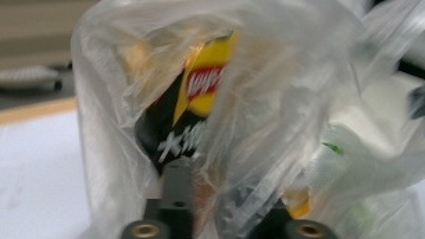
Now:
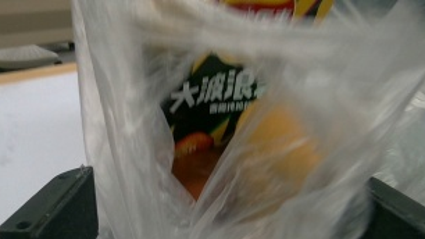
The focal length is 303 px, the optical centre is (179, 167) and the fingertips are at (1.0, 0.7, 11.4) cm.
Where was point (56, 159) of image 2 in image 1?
[59, 201]
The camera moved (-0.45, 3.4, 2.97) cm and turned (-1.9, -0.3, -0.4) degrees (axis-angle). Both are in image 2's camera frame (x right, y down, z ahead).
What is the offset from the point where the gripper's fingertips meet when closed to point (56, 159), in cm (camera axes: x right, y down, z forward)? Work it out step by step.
In image 1: (59, 201)
Lens distortion: small
With the camera's turn undone = (59, 201) rotated by (1.9, 0.3, 0.4) degrees = (61, 190)
Parallax in y = 190 − 159 = 31 px
Pixels from centre = 190 − 167 = 23 px
Depth = (focal length × move down − pixels from centre × move ahead) ÷ parallax = (303 × 3.4 − 23 × 2.97) ÷ 31 = (1030.2 − 68.31) ÷ 31 = 961.89 ÷ 31 = 31.0 cm
Right of the camera = (x − centre x) × depth ÷ focal length = (56 − 179) × 31.0 ÷ 303 = -12.6 cm
Down from the camera = (y − centre y) × depth ÷ focal length = (159 − 167) × 31.0 ÷ 303 = -0.8 cm
Offset = (right, down, depth) − fingertips = (-12.6, -0.8, 31.0) − (1.0, 0.7, 11.4) = (-13.6, -1.5, 19.6) cm
Would closing now pinch that exact spot? no
